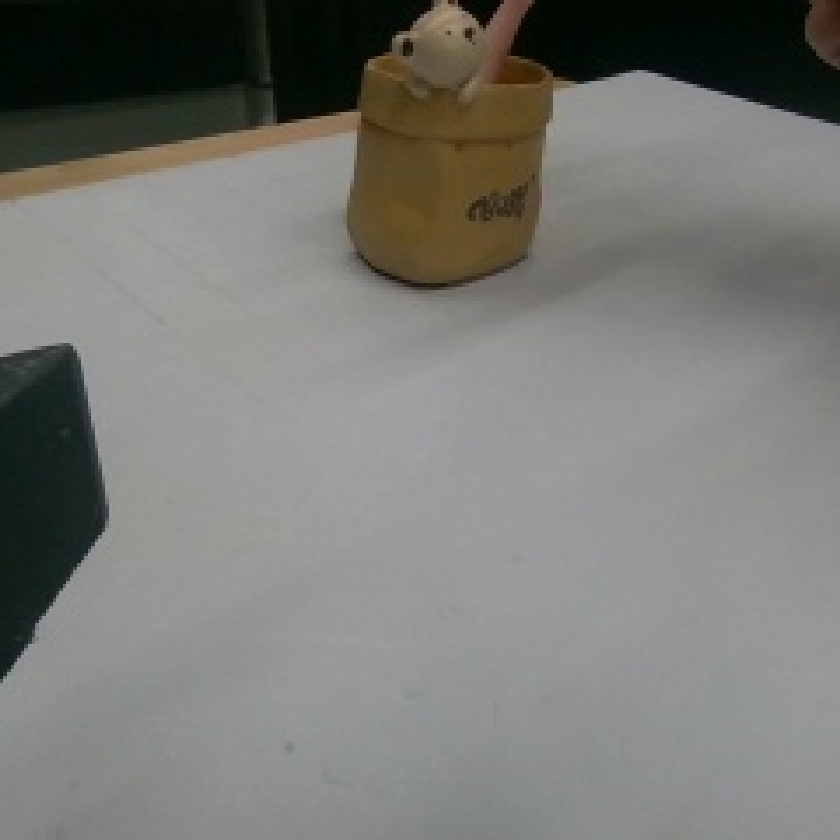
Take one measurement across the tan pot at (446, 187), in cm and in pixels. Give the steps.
Physical size ≈ 7.1 cm
Edge pixels: (435, 286), (456, 98)
Size in the image = √((456 - 435)² + (286 - 98)²) = 189 px
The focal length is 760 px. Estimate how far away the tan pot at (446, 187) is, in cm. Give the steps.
Depth = focal length · physical size / size in the image = 760 · 7.1 / 189 = 28.6 cm
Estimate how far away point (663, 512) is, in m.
0.21
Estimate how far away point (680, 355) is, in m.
0.28
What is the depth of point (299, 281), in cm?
31.2
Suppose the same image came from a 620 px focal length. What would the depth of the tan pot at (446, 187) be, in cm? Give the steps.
Depth = focal length · physical size / size in the image = 620 · 7.1 / 189 = 23.3 cm
